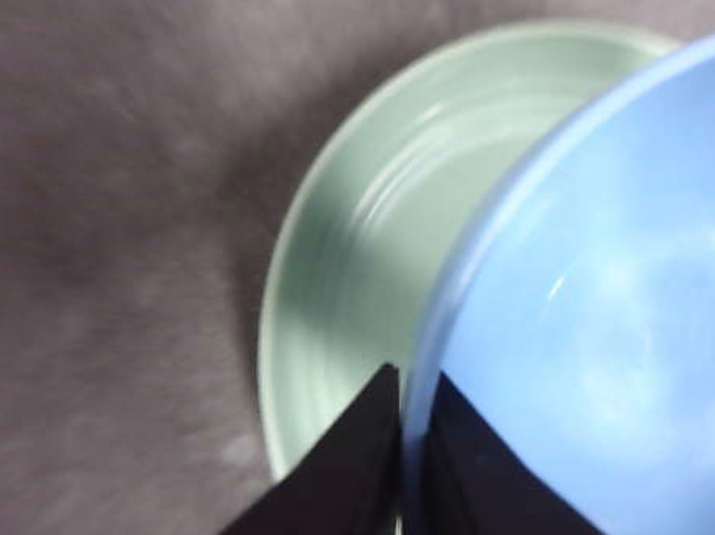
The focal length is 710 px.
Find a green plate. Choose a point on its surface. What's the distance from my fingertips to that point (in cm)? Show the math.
Where the fingertips would meet: at (416, 384), depth ≈ 12.3 cm
Green plate: at (393, 187), depth ≈ 21.8 cm
Forward = object depth - fingertip depth = 21.8 - 12.3 = 9.5 cm
Right of the fingertips ≈ -0.6 cm
Down from the fingertips ≈ -3.7 cm
Straight-line distance = sqrt(forward^2 + right^2 + down^2) = sqrt(9.5^2 + (-0.6)^2 + (-3.7)^2) = 10.2 cm
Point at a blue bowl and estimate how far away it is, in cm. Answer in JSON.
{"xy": [668, 310], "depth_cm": 16.5}
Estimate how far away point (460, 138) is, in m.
0.228
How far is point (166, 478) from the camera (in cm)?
19.6
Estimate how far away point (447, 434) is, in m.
0.094
